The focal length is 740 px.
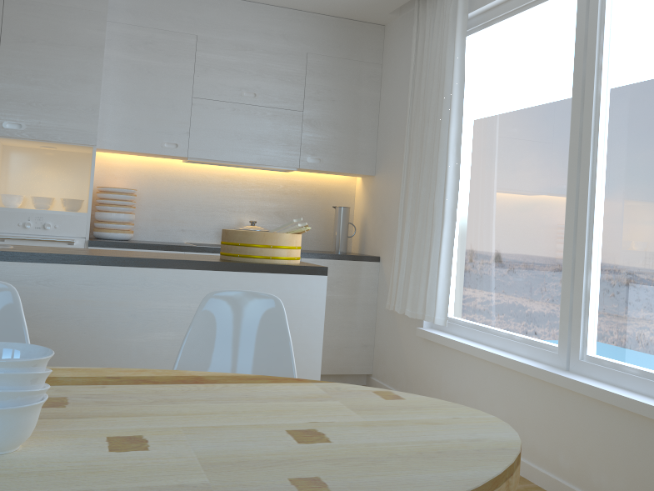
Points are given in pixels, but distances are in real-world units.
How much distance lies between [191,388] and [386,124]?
3.91 m

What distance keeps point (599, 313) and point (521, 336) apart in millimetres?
613

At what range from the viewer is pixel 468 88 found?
4452 mm

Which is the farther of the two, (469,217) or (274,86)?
(274,86)

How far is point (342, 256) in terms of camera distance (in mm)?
5275

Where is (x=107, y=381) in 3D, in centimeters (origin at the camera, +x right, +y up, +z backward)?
(-51, -32, -177)

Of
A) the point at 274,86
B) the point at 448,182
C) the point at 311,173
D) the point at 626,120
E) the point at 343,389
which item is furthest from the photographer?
the point at 311,173

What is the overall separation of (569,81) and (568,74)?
4cm

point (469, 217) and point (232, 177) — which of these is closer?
point (469, 217)

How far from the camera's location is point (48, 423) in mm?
1398

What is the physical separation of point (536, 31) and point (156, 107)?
258 centimetres

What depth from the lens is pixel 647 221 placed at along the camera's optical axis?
2.99 m

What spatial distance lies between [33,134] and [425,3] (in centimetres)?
263

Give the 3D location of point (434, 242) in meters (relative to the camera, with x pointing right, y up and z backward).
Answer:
(0.64, 0.02, -4.36)

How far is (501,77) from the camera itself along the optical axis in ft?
13.4

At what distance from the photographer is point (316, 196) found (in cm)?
581

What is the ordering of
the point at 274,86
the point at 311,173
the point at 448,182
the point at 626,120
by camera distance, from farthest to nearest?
the point at 311,173
the point at 274,86
the point at 448,182
the point at 626,120

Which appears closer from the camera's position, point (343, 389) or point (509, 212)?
point (343, 389)

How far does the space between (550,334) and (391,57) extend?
2.64m

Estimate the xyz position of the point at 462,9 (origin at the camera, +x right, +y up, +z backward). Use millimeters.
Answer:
(809, 1405, -4294)

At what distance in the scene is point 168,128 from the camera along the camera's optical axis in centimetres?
504

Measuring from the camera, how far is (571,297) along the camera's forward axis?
11.2 ft

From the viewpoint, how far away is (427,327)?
467 cm
